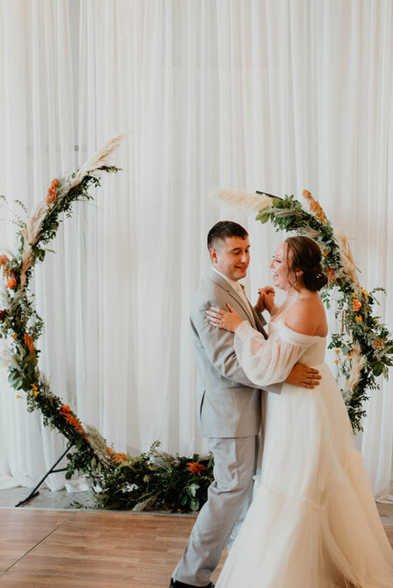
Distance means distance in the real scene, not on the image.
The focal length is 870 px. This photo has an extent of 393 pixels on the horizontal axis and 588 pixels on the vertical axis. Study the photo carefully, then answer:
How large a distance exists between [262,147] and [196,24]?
91cm

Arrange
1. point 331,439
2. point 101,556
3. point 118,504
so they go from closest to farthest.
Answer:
point 331,439
point 101,556
point 118,504

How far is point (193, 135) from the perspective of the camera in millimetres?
5640

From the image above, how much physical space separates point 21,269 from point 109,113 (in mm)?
1201

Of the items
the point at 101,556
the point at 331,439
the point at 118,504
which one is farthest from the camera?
the point at 118,504

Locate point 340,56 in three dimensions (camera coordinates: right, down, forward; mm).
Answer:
(897, -1476, 5494)

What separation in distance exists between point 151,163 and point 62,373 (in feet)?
4.97

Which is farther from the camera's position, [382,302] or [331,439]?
[382,302]

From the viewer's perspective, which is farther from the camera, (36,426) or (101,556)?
(36,426)

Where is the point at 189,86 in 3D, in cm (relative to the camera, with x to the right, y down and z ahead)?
(-5, -133, 565)

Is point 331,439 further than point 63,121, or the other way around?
point 63,121

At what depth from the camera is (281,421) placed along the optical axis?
3.65 m

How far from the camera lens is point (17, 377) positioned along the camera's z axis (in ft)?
17.3

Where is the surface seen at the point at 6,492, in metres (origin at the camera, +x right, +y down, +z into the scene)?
(-1.27, 1.32, 5.75)

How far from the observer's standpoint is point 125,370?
18.8ft

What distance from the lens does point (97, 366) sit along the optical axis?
18.9 ft

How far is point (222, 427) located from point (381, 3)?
308 centimetres

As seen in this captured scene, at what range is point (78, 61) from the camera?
19.2 feet

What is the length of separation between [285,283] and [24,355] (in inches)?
85.9

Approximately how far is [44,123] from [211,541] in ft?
10.8

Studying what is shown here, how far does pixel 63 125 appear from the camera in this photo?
581 centimetres

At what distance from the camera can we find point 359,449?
557cm

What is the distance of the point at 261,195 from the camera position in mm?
5244
